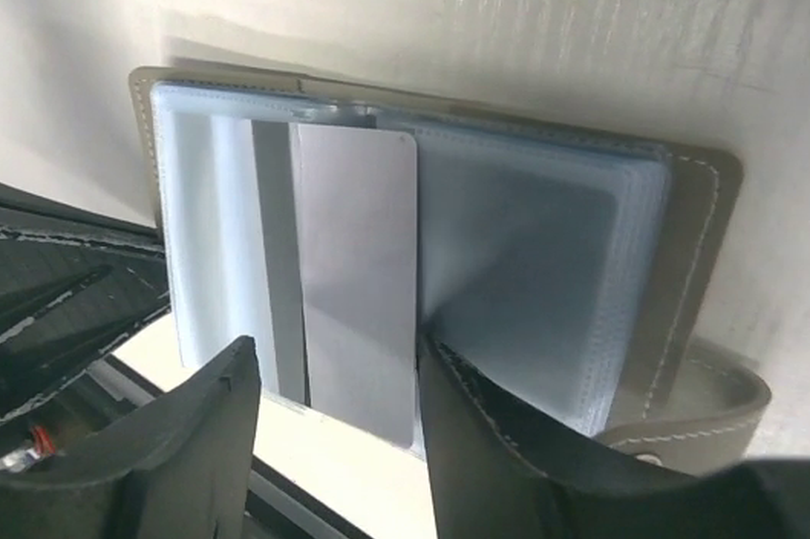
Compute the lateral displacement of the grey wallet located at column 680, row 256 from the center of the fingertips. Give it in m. 0.068 metres right
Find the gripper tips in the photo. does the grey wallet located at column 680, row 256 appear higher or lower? Higher
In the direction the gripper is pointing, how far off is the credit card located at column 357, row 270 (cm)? Around 2.2 centimetres
